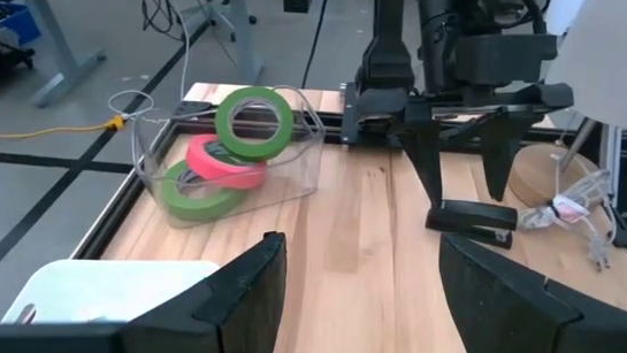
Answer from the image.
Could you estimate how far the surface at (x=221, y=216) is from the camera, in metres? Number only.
0.551
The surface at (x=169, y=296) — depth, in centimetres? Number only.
43.3
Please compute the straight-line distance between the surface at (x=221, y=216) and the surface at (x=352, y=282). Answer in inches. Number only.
8.5
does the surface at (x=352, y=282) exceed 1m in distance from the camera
no
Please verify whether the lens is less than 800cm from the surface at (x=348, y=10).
yes
